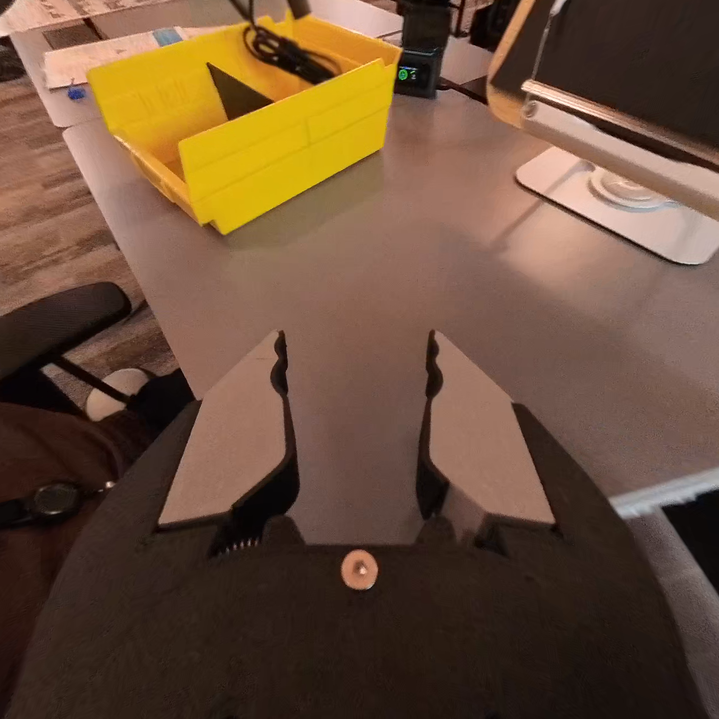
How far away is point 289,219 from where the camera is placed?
36.2cm

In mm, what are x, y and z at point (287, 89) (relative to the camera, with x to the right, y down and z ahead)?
(-112, -414, 468)

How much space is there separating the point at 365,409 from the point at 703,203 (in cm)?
31.5

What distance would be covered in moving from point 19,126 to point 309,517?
10.916 feet

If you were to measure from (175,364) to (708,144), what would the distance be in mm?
1323

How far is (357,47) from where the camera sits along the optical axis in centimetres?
37.8

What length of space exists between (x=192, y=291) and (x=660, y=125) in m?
0.441

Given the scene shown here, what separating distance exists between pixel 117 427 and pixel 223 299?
0.606ft

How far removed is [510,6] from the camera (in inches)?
24.89

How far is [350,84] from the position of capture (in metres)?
0.325

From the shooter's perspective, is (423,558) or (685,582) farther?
(685,582)

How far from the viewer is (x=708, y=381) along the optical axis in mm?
254

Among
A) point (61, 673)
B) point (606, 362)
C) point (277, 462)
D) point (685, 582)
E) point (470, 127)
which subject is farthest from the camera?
point (470, 127)

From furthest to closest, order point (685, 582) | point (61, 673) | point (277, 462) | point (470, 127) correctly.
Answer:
point (470, 127)
point (685, 582)
point (277, 462)
point (61, 673)

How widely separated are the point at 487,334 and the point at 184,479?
0.267 meters

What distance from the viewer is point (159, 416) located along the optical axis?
0.400 meters

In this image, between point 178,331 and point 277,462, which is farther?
point 178,331

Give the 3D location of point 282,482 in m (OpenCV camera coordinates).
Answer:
(-0.018, 0.029, 0.070)

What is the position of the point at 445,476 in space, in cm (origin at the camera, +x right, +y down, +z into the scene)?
(1.9, 2.6, 6.9)

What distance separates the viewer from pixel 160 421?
0.397 meters

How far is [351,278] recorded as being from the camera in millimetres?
315

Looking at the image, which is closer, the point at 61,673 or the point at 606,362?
the point at 61,673

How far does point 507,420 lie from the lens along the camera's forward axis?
0.084m
